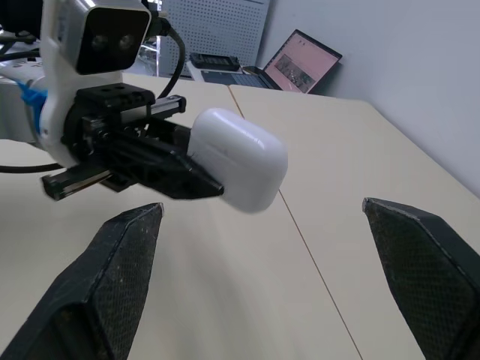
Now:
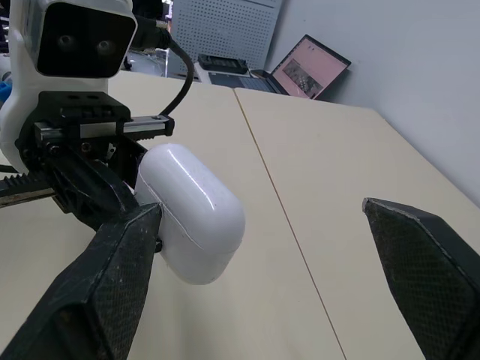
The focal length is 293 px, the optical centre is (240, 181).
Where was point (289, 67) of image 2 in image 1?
[280, 63]
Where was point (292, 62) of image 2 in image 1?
[283, 57]
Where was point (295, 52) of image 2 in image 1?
[286, 47]
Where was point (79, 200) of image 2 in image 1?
moved
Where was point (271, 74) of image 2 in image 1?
[264, 70]
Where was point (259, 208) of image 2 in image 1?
hidden
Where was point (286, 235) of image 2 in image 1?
[289, 225]
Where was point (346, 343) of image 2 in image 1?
[352, 323]
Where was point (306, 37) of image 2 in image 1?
[296, 31]
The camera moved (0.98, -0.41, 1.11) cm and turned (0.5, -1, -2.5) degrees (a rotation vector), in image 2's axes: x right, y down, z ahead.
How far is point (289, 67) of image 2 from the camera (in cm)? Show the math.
Match in image 1: (280, 63)
Lens distortion: small
Without the rotation = (280, 63) rotated by (-0.5, 1, 2.5) degrees = (290, 68)
Shift in x = 290 − 289 = 1 px, too small to triangulate
Depth ≈ 109.9 cm
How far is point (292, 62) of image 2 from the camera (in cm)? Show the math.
Match in image 1: (283, 57)
Lens distortion: small
Without the rotation = (283, 57) rotated by (-0.5, 1, 2.5) degrees = (293, 62)
Shift in x = 293 − 292 = 1 px, too small to triangulate
Depth ≈ 110.0 cm
